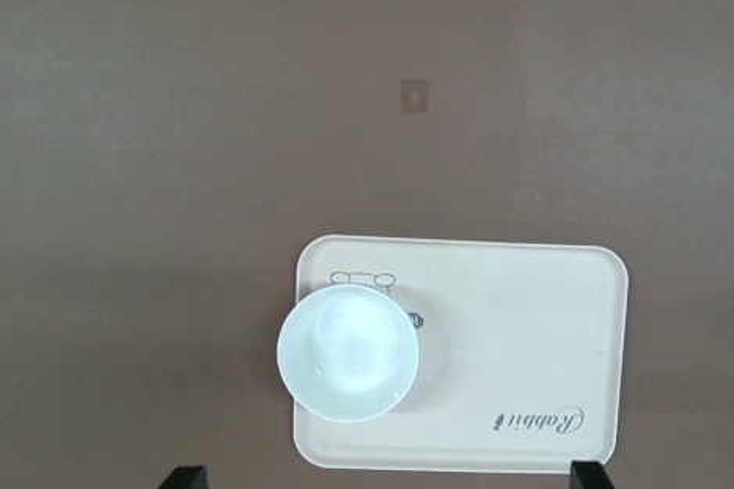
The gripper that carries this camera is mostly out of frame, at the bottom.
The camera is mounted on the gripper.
Q: The white cup seen at x=348, y=351: nearer than 24in to the end effector's fingertips? Reply YES or NO.
A: YES
